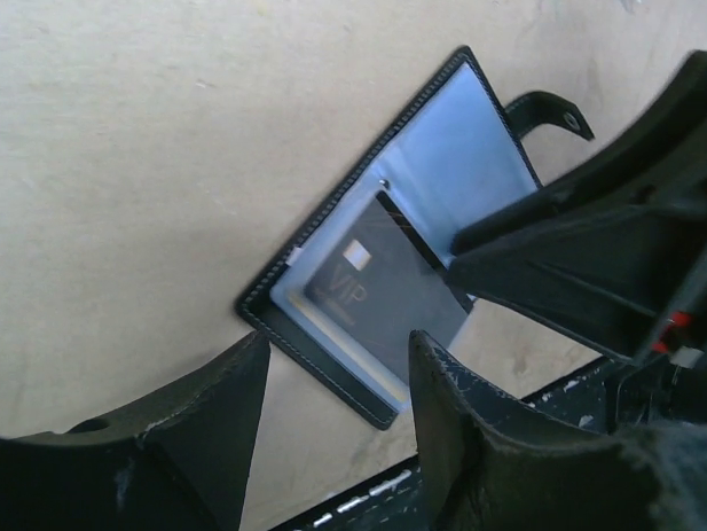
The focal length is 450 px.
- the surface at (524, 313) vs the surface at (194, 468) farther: the surface at (524, 313)
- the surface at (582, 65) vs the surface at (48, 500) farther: the surface at (582, 65)
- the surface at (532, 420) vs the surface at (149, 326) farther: the surface at (149, 326)
